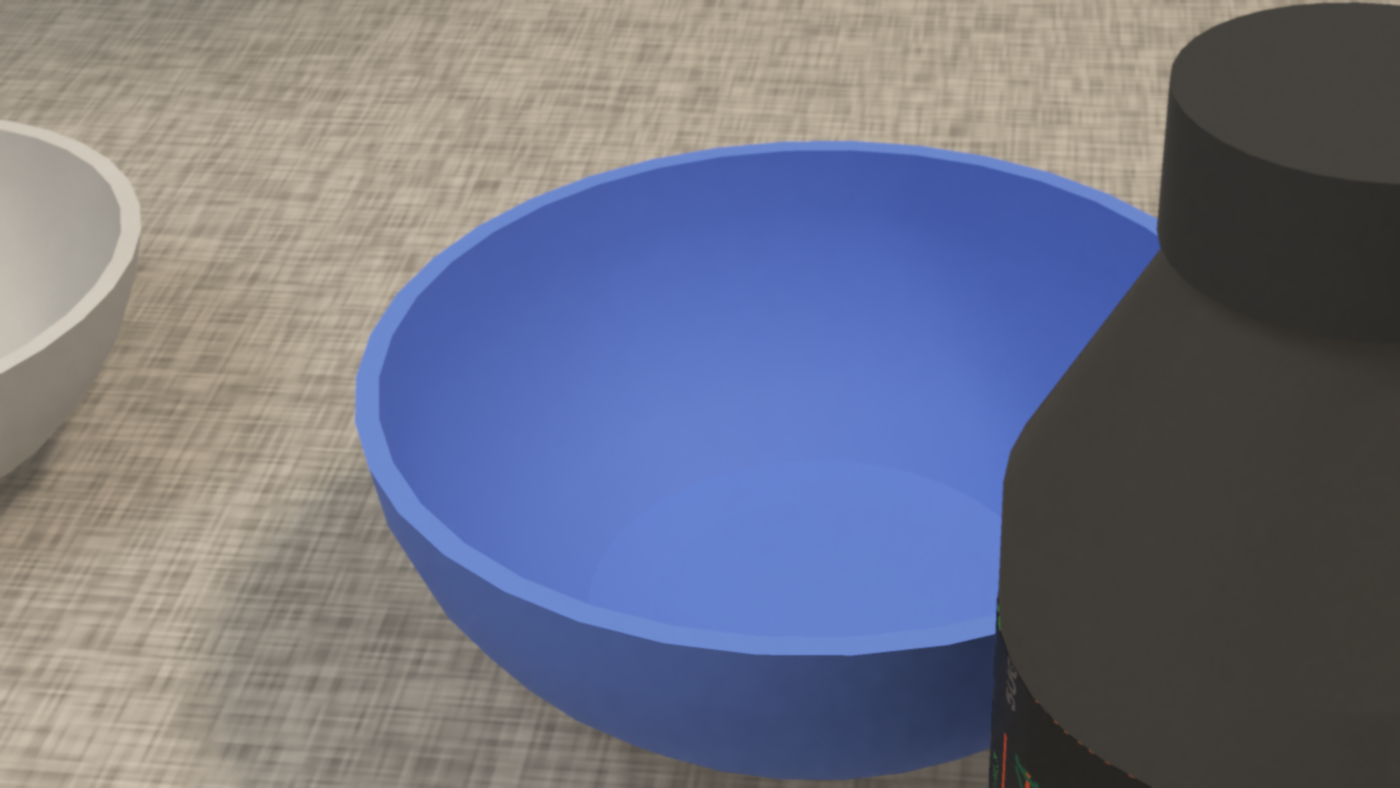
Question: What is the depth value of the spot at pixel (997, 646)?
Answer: approximately 19.6 cm

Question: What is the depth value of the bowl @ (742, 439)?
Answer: approximately 33.5 cm

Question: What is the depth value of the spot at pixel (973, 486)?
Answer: approximately 32.6 cm

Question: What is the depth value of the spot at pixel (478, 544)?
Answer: approximately 30.0 cm

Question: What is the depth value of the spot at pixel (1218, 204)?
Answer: approximately 16.1 cm

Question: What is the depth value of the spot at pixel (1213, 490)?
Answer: approximately 16.7 cm

